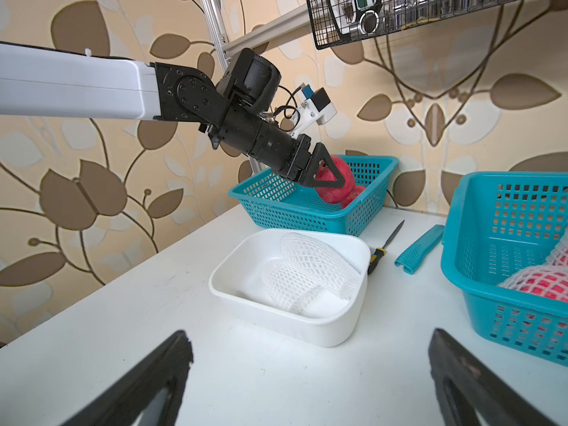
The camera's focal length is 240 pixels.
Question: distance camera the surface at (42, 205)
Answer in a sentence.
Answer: The surface at (42, 205) sits 57.4 centimetres from the camera.

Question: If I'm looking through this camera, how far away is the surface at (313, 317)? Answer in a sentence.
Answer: The surface at (313, 317) lies at roughly 35.7 centimetres from the camera.

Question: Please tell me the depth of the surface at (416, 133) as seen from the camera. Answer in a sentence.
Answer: The range from the camera to the surface at (416, 133) is 46.5 centimetres.

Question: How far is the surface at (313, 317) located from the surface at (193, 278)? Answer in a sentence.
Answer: Measured in 3D, the distance from the surface at (313, 317) to the surface at (193, 278) is 29.6 centimetres.

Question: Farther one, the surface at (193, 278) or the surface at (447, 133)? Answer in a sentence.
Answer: Of the surface at (193, 278) and the surface at (447, 133), the one farther from the camera is the surface at (193, 278).

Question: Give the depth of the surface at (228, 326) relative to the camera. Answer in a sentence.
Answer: From the viewpoint of this photo, the surface at (228, 326) is 39.5 centimetres away.

